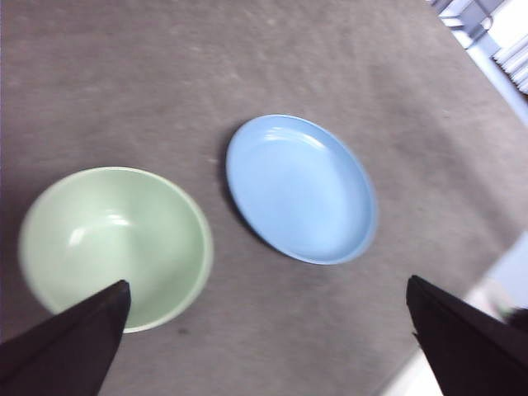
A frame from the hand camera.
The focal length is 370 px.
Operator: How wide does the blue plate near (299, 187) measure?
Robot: 0.207 m
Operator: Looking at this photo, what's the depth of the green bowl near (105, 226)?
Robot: 0.354 m
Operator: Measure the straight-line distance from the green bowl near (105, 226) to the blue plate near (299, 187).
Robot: 0.230 m
